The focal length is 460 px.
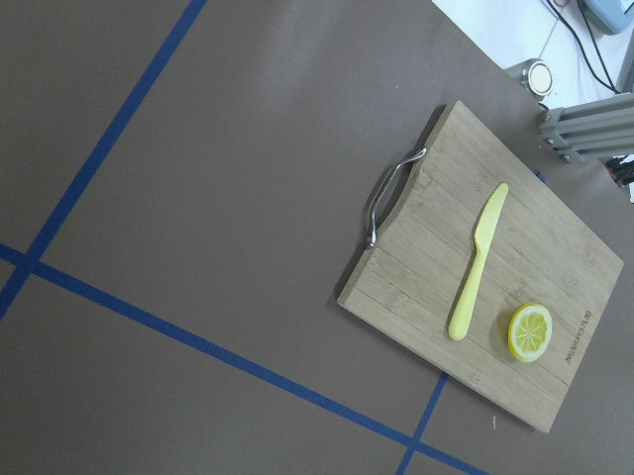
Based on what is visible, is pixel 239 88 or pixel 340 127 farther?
pixel 340 127

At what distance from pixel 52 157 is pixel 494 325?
44.9 centimetres

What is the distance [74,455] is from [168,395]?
80mm

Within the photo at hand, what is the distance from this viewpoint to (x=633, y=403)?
63.5cm

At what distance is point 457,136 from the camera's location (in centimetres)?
47.1

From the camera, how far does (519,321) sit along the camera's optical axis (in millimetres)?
493

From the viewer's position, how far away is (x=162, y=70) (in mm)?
366

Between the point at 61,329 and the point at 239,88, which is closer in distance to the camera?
the point at 61,329

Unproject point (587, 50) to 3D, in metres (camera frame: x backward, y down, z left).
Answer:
(-0.698, -0.289, -0.412)

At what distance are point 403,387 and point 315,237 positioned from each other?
18.6cm

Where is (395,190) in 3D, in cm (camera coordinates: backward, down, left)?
(-45.8, -5.0, -7.8)

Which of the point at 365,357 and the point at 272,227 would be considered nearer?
the point at 272,227

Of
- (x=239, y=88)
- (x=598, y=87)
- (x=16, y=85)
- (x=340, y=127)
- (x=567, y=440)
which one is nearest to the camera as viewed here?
(x=16, y=85)

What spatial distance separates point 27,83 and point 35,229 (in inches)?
4.12

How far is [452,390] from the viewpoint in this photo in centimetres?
50.2

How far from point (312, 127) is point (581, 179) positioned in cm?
36.3

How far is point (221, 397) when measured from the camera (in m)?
0.399

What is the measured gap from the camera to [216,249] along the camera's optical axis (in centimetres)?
39.0

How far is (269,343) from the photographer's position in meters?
0.414

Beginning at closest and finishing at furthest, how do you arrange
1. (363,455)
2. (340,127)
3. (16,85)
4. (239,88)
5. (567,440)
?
(16,85) → (239,88) → (340,127) → (363,455) → (567,440)

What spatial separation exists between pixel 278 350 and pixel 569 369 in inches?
14.64

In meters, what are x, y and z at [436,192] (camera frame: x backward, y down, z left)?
(-0.464, -0.048, -0.120)

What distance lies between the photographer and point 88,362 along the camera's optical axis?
0.355 meters
